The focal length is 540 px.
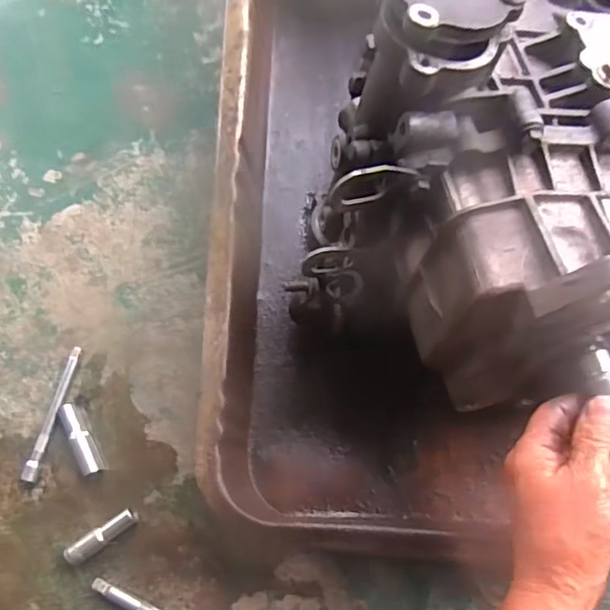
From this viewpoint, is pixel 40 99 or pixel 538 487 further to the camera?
pixel 40 99

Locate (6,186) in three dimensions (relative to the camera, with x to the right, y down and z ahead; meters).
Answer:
(-0.347, -0.127, 0.652)

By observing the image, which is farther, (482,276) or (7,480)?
(7,480)

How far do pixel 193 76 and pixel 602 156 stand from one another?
45.1cm

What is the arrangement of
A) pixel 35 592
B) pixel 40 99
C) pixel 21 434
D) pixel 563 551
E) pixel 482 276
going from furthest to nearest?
pixel 40 99 > pixel 21 434 > pixel 35 592 > pixel 482 276 > pixel 563 551

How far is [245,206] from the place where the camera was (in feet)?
1.778

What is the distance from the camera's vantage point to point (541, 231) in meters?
0.357

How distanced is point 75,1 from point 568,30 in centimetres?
55.0

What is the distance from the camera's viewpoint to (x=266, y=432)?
20.89 inches

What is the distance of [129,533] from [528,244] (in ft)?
1.434

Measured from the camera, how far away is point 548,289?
1.119ft

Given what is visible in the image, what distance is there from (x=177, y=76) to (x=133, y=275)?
0.773ft

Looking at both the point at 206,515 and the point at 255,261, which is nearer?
the point at 206,515

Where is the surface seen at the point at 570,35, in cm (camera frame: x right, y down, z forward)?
(17.9, -17.3, 44.3)

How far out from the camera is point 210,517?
0.510 meters

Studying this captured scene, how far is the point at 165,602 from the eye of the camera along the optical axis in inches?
19.00

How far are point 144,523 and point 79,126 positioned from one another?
454 millimetres

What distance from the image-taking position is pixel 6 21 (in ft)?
2.359

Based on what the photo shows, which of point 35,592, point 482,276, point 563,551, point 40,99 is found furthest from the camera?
point 40,99

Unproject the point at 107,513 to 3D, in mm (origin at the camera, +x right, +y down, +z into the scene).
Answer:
(-208, 218, 518)

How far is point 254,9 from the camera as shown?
582 millimetres

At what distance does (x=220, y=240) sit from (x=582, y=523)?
1.172ft

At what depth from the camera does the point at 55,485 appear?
0.528 meters
